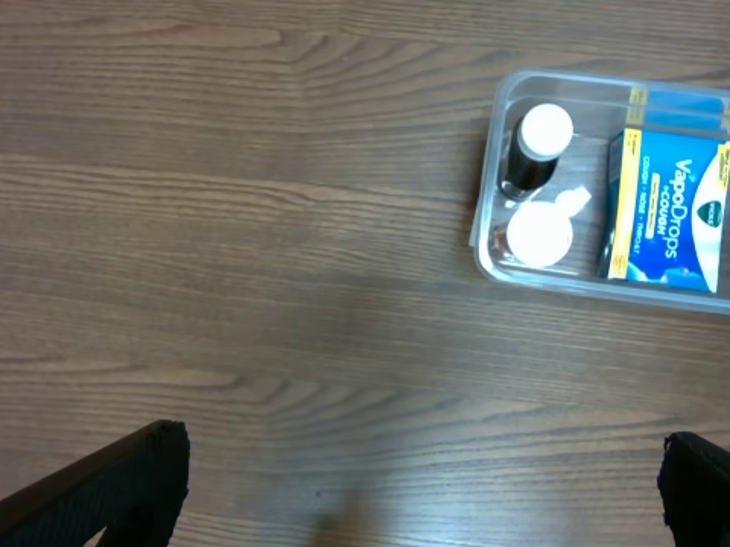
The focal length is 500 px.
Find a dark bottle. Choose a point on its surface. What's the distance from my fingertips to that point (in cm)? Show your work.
Where the fingertips would meet: at (417, 449), depth ≈ 9.5 cm
Dark bottle: at (545, 128), depth ≈ 28.4 cm
Ahead = object depth − fingertip depth = 28.4 − 9.5 = 18.9 cm
Right of the fingertips ≈ 7.1 cm
Down from the fingertips ≈ -11.8 cm
Total distance = √(ahead² + right² + down²) = √(18.9² + 7.1² + (-11.8)²) = 23.4 cm
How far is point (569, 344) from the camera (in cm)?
40.3
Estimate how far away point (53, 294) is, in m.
0.41
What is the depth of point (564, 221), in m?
0.26
